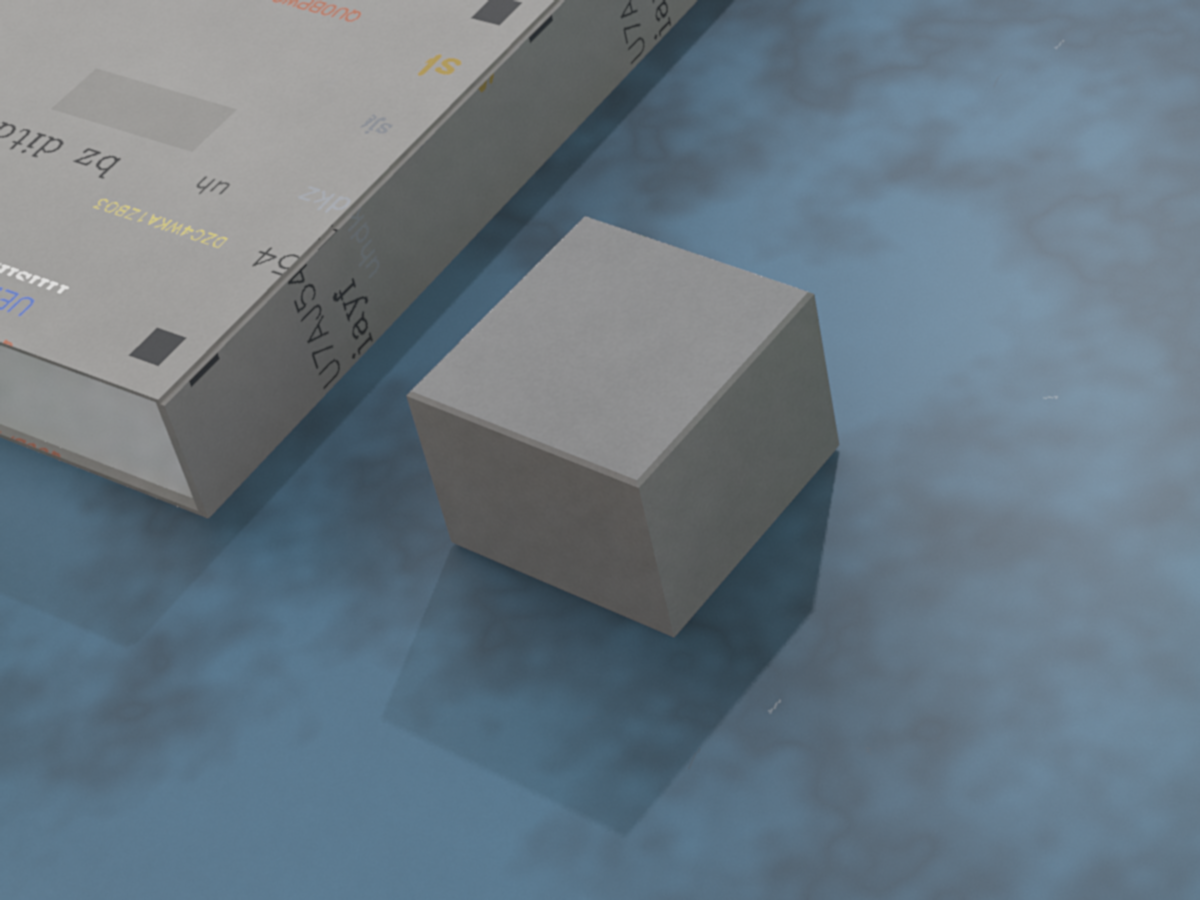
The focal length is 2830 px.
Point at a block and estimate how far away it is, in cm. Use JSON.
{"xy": [628, 421], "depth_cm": 42.7}
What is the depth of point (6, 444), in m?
0.503
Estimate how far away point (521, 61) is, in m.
0.518
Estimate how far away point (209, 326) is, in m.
0.472
